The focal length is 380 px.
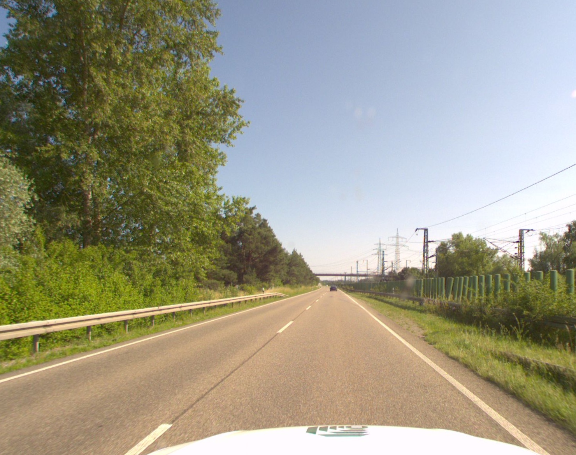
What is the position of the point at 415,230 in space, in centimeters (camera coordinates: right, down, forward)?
(1779, 39, 5087)

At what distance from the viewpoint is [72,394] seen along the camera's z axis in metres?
5.51

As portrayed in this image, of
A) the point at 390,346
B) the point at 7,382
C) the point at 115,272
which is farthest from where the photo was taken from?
the point at 115,272

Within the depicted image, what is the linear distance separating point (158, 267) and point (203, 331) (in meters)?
10.6

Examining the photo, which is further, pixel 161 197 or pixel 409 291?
pixel 409 291

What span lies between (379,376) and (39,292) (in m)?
11.2

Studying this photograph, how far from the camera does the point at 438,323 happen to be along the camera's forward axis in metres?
12.8

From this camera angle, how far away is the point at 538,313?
8832mm

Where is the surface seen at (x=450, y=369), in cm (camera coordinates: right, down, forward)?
(288, 246, 614)

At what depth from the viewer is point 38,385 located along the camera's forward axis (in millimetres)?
6172

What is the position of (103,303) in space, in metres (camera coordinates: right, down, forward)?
(-6.87, 2.87, 14.92)

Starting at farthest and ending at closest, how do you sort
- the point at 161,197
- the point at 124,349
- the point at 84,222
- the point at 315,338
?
1. the point at 84,222
2. the point at 161,197
3. the point at 315,338
4. the point at 124,349

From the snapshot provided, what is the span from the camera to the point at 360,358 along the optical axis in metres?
7.32

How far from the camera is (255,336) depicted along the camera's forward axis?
11348 mm

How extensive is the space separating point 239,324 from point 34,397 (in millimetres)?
10019

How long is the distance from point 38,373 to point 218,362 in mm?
3099

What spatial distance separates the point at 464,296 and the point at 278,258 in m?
57.9

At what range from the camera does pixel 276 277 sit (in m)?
77.5

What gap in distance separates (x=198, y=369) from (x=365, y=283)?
51.4 metres

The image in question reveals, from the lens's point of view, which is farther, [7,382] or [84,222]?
[84,222]

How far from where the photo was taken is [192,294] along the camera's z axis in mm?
24035

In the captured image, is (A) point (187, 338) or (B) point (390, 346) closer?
(B) point (390, 346)

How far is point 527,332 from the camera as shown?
981cm
